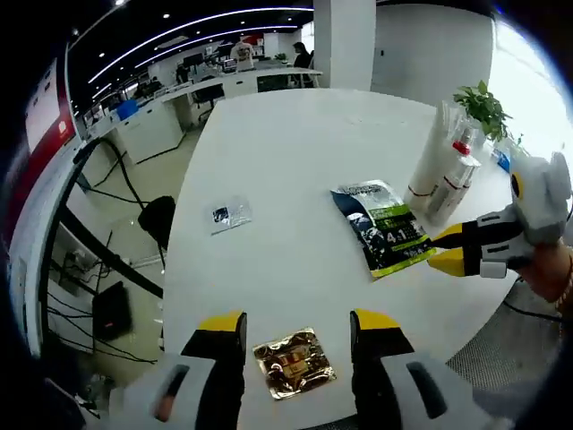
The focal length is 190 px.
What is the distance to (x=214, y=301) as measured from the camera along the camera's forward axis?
0.607 ft

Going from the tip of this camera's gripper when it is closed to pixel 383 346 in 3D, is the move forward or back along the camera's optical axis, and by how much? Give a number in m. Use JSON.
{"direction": "back", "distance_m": 0.058}

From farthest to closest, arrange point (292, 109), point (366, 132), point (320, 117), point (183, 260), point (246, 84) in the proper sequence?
point (246, 84), point (292, 109), point (320, 117), point (366, 132), point (183, 260)

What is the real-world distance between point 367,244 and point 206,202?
0.819 feet

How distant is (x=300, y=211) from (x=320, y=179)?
8.2 cm

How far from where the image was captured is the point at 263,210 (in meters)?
0.268

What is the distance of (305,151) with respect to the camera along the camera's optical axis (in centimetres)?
37.0

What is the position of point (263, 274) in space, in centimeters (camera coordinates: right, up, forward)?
(-3.5, -5.4, 20.7)

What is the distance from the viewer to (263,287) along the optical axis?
0.648 ft

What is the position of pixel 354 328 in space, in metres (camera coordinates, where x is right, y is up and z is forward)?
(0.032, -0.054, 0.087)

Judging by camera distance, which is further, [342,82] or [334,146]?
[342,82]

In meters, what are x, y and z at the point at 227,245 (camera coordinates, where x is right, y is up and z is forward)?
(-0.087, -0.024, 0.232)

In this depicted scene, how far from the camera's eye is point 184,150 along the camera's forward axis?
194.3cm

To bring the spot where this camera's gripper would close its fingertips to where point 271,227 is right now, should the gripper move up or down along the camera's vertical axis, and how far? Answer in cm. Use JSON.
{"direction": "up", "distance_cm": 4.9}

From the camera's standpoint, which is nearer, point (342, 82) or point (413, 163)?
point (413, 163)

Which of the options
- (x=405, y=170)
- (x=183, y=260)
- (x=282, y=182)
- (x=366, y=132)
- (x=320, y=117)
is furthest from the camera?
(x=320, y=117)

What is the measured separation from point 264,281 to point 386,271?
0.465ft

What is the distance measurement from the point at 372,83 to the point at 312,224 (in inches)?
144.88

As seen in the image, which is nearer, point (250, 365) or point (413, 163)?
point (250, 365)

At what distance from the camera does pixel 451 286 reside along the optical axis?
0.182m

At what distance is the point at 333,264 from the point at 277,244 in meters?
0.072

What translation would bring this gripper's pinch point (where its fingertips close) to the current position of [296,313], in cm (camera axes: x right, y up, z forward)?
(0.4, -3.8, 5.5)

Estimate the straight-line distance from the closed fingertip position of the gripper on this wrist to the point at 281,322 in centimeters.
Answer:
6.8

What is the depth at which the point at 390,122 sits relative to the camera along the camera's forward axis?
20.64 inches

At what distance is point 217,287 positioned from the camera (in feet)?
0.642

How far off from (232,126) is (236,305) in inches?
19.86

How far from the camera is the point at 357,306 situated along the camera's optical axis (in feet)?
0.594
